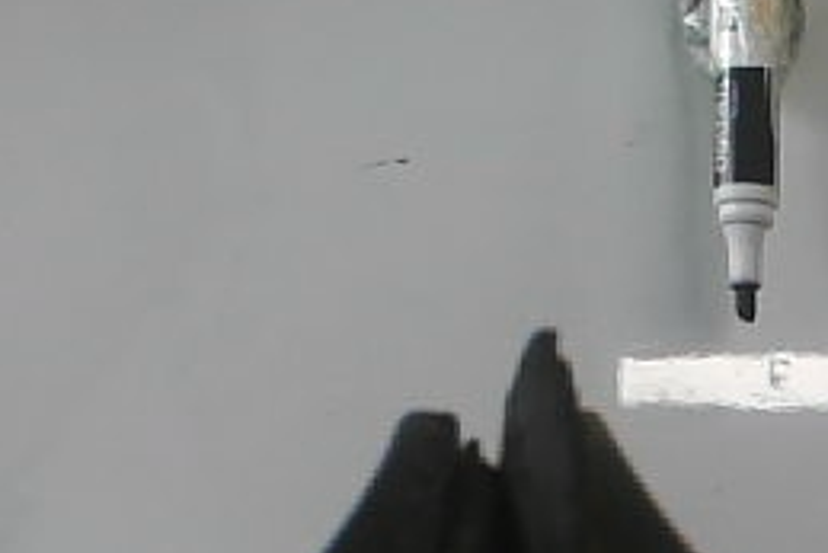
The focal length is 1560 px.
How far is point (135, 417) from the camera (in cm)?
37.0
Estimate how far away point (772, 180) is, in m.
0.35
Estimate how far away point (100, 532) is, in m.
0.36
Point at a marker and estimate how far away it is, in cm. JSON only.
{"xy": [743, 11], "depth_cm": 36.7}
